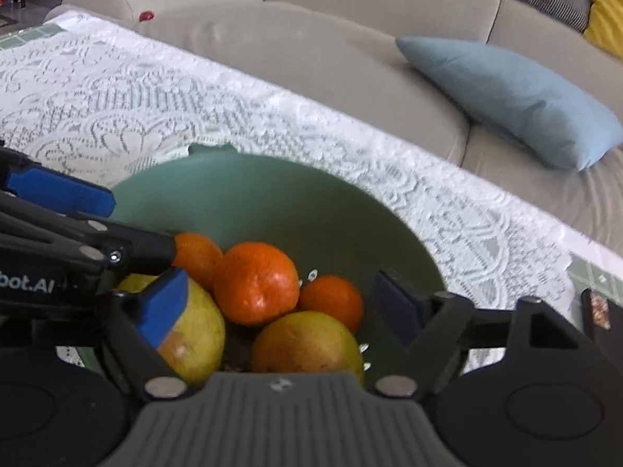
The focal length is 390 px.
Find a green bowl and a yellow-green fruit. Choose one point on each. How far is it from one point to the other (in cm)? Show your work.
Green bowl: pixel (219, 193), depth ≈ 26.1 cm
Yellow-green fruit: pixel (303, 341), depth ≈ 18.0 cm
Offset across the image ≈ 8.8 cm
Depth offset = 26.1 - 18.0 = 8.1 cm
Total distance = sqrt(offset across the image^2 + depth offset^2) = sqrt(8.8^2 + 8.1^2) = 12.0 cm
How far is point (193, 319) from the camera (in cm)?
17.9
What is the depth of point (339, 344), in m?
0.183
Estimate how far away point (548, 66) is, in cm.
94.5
